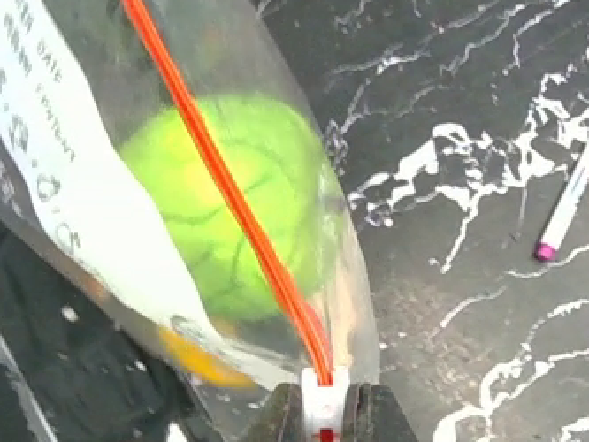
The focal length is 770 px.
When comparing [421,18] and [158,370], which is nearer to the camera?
[158,370]

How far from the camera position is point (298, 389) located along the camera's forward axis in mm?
140

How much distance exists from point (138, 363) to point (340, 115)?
0.612ft

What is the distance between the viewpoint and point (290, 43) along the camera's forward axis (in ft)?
1.582

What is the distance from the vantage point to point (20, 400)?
1.416 ft

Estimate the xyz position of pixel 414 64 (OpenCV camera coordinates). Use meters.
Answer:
(0.074, -0.094, 0.475)

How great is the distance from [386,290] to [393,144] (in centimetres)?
8.9

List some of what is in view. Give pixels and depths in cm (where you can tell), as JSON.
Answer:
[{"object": "white label", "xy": [46, 124]}, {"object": "small white slider", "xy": [322, 398], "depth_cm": 14.1}]

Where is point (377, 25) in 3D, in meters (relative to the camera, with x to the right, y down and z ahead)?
(0.052, -0.118, 0.483)

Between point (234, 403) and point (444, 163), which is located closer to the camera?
point (234, 403)

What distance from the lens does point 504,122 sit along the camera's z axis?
1.520 ft

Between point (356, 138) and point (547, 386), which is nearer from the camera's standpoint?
point (547, 386)

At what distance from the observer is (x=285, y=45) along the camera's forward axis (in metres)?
0.482

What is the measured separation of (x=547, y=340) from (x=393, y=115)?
0.162 metres

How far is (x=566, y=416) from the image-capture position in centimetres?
41.6

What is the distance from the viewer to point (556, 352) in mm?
426

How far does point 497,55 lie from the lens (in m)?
0.475

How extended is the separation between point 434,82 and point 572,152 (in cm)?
9.4
